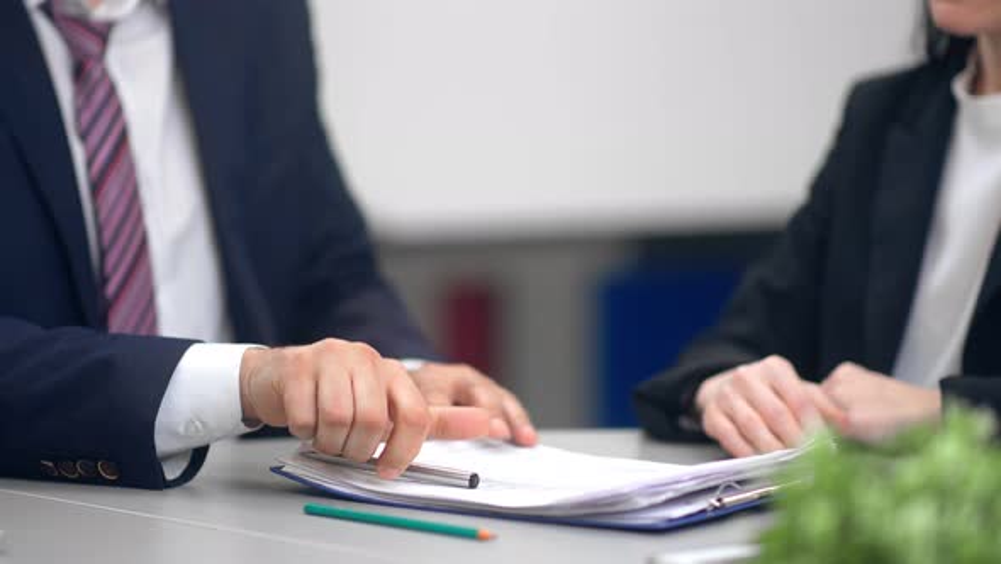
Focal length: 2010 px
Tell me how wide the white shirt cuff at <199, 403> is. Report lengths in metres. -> It's about 0.06 metres across.
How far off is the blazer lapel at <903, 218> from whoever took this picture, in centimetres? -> 169 centimetres, roughly.
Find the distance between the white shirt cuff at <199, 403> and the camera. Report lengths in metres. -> I'd say 1.32 metres.
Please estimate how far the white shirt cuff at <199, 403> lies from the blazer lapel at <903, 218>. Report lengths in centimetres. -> The distance is about 67 centimetres.
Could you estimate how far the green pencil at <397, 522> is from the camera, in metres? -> Approximately 1.17 metres.
